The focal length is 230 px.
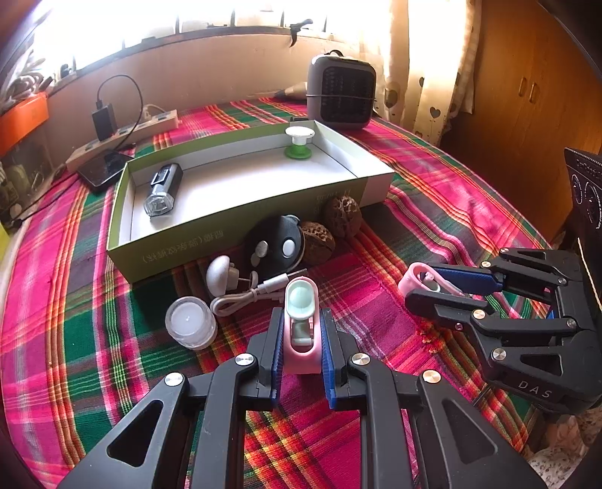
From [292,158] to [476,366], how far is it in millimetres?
277

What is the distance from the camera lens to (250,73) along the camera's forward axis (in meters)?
0.462

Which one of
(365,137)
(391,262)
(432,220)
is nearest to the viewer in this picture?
(391,262)

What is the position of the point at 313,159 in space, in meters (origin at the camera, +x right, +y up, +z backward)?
(0.015, 0.115, -0.261)

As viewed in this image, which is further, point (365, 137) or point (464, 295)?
point (365, 137)

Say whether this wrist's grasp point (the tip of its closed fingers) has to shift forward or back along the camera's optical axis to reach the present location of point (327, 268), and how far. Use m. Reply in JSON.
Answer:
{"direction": "forward", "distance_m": 0.031}

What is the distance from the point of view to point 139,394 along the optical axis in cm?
9.1

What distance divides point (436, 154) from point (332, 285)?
0.367 metres

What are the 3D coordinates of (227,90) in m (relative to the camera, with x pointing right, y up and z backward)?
(-0.191, 0.431, -0.468)

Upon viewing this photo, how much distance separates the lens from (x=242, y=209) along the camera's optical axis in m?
0.145

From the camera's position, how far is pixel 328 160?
264mm

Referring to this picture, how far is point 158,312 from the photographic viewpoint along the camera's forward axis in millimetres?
127

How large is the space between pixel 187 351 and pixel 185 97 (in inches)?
23.18

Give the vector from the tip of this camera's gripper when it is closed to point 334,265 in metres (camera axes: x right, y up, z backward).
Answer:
(0.024, 0.028, -0.033)

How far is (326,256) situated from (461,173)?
1.100ft

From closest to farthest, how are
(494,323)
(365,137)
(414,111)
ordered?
(494,323), (365,137), (414,111)

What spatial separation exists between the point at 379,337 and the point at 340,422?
5.7 cm

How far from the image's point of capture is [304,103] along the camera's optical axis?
480 mm

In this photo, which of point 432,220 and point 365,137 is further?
point 365,137

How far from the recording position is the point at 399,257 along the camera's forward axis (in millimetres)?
173

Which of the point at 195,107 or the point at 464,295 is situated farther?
the point at 195,107

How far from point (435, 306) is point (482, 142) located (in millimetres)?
1046

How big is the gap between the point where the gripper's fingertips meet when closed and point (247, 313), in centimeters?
3.2

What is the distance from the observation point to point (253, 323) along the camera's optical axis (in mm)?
130

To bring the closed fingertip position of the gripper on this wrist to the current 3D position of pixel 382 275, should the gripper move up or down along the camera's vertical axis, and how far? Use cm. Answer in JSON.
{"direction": "up", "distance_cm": 2.1}

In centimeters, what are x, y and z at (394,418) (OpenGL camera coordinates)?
(2.6, -4.6, -4.9)

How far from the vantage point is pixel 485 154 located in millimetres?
695
